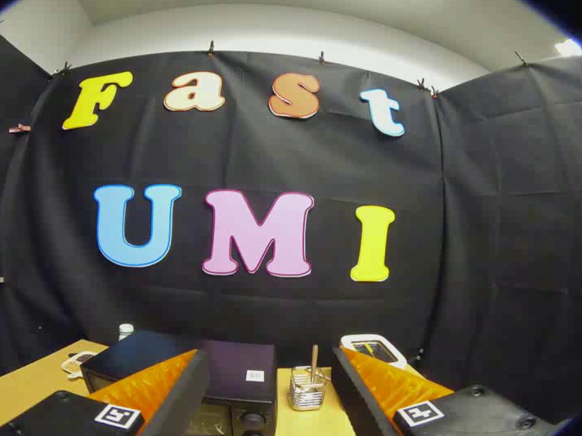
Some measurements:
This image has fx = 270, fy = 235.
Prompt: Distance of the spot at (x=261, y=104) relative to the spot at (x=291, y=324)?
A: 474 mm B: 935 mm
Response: B

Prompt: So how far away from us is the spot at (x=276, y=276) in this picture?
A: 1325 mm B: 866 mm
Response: B

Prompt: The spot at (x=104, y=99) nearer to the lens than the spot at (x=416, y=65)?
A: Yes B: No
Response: A

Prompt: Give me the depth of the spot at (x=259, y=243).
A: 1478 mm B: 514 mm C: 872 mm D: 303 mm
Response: C

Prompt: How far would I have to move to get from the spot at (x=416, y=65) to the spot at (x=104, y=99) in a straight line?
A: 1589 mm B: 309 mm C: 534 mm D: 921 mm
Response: A

